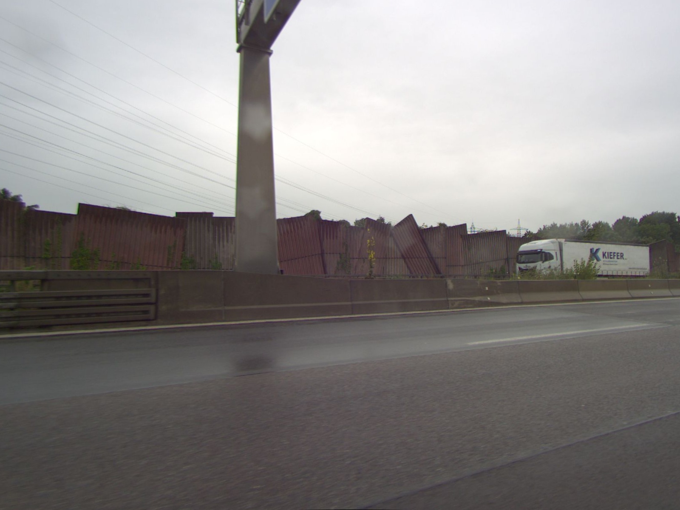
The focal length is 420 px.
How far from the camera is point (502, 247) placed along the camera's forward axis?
44.5 m

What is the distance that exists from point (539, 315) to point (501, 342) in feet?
13.9

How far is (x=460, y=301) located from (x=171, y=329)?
28.9ft

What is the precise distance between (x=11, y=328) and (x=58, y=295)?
936 millimetres

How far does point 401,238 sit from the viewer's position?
3828 centimetres

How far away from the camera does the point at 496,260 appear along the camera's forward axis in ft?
144

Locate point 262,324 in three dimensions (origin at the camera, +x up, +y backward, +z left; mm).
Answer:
(-1433, -9059, 1667)

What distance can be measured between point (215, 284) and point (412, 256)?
30.3m

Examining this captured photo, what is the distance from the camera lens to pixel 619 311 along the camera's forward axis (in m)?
11.8

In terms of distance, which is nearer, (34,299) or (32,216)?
(34,299)

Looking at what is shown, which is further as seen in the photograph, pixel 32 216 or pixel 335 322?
pixel 32 216

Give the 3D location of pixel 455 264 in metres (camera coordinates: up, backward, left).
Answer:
(-0.87, -41.63, -11.66)

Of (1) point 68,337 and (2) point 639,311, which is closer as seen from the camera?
(1) point 68,337

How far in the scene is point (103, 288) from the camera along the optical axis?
29.6ft

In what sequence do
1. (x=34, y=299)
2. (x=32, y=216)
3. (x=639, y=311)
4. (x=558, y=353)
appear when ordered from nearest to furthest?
(x=558, y=353) → (x=34, y=299) → (x=639, y=311) → (x=32, y=216)

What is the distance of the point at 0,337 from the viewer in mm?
8076

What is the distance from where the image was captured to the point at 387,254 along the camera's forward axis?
3777 centimetres

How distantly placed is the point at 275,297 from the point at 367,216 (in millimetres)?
26621

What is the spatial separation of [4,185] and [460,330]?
120 feet

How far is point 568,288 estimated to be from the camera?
16.5 metres

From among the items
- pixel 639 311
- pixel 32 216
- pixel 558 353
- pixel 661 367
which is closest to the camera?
pixel 661 367

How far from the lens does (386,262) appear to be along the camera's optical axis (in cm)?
3784

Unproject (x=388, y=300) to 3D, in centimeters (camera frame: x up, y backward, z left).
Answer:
(-130, -1233, -143)
